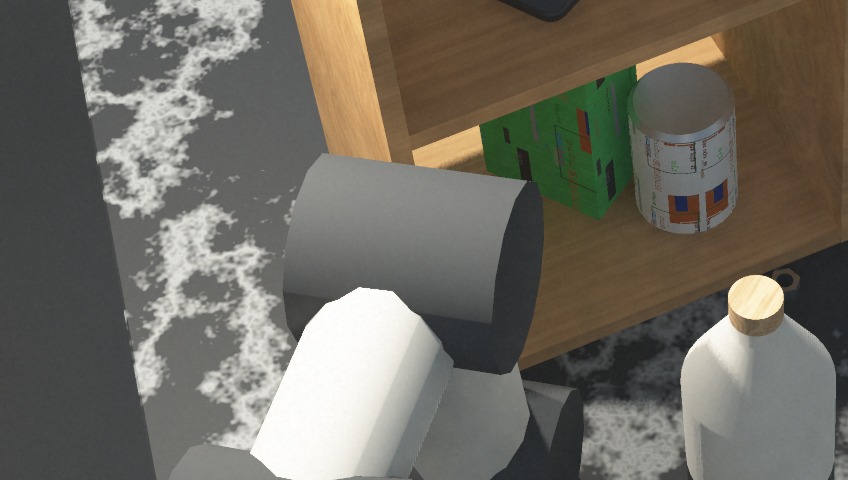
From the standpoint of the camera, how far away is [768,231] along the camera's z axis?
165.2 centimetres

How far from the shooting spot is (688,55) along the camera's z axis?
1.765 metres

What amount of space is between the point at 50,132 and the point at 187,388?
4.745 ft

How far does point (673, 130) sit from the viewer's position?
5.177 feet

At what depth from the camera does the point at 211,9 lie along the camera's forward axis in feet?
6.173

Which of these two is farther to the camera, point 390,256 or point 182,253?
point 182,253

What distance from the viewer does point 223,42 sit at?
185.7 centimetres

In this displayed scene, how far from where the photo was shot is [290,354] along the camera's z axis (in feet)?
5.438

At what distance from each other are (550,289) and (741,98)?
222 millimetres

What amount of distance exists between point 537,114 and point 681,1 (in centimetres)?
21.1

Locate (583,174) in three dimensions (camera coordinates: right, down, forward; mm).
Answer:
(114, -47, 1644)

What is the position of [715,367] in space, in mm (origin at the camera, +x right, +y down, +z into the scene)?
(163, 71, 1285)

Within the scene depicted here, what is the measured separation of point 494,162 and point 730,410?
0.461 meters

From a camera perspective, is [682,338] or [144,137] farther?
[144,137]

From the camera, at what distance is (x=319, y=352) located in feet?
3.944

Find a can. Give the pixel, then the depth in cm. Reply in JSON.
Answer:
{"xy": [683, 147], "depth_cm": 157.9}

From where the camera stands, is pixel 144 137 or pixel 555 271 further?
pixel 144 137

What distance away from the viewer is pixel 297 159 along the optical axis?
69.69 inches
